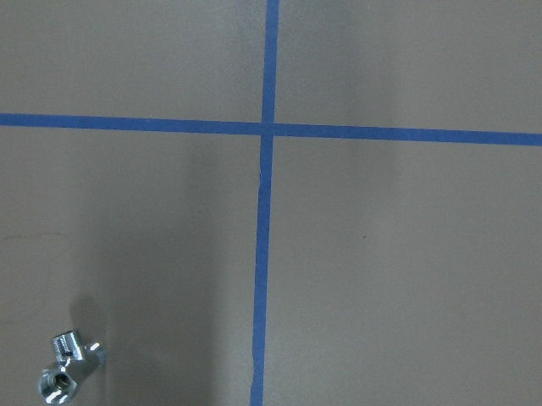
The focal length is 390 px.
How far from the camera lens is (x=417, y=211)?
317 millimetres

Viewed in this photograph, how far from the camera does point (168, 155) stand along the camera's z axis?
314 mm

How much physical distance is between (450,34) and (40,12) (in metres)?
0.33

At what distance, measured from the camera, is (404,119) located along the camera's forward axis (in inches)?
12.50

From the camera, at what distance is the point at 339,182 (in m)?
0.32

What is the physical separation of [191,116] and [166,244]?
10.5 centimetres

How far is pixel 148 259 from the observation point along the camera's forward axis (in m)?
0.31

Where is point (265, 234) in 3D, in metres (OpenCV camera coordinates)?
(-0.005, 0.027, 0.315)

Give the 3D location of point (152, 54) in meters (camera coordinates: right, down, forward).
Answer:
(-0.096, -0.119, 0.315)

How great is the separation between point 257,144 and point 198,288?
125 mm

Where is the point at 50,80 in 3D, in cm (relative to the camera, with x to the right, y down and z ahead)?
(-17.8, -9.7, 31.3)

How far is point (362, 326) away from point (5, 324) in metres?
0.29

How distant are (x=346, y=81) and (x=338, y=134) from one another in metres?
0.04

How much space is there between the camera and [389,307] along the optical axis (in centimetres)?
31.6

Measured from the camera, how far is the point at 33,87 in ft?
1.03

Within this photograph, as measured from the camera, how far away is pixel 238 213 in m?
0.32

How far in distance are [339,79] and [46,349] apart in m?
0.32

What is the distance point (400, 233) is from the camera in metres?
0.32
